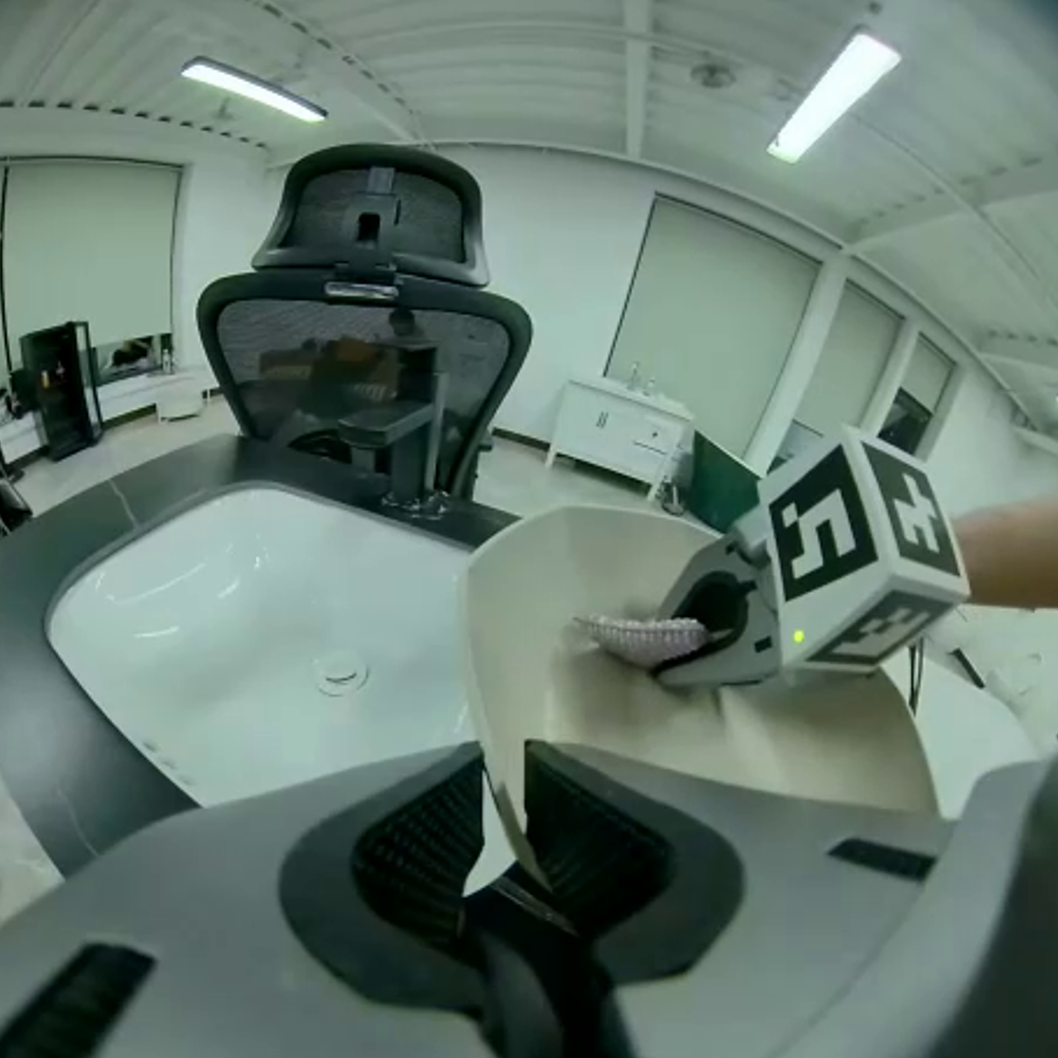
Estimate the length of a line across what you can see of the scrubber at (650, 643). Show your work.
Physical span ≈ 7.2 cm
Edge pixels: (592, 642), (704, 645)
Apparent span = √((704 - 592)² + (645 - 642)²) = 112 px
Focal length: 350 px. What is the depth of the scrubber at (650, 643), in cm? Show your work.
Distance = focal length × physical span / apparent span = 350 × 7.2 / 112 = 22.5 cm
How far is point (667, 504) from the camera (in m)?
2.845
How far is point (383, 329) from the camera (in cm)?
42.6
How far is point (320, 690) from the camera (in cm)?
32.8
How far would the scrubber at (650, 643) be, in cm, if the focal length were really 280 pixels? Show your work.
Distance = focal length × physical span / apparent span = 280 × 7.2 / 112 = 18.0 cm
